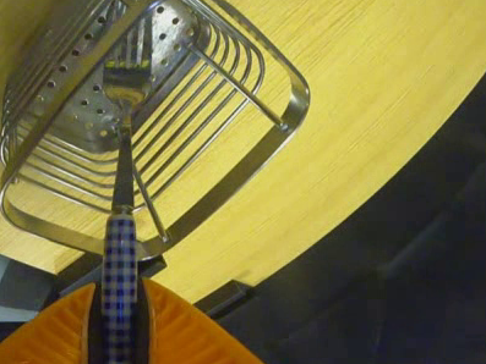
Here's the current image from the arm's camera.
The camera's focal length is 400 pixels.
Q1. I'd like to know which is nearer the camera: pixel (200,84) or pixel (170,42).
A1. Pixel (170,42).

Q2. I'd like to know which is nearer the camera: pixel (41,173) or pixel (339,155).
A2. Pixel (41,173).

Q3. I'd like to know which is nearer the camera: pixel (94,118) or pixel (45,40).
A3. Pixel (45,40).

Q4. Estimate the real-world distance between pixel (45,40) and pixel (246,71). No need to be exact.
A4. 118 millimetres.

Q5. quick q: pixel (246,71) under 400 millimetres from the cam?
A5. Yes.

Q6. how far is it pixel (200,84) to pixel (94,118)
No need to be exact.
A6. 67 millimetres.

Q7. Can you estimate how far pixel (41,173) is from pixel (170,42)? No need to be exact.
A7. 124 millimetres.

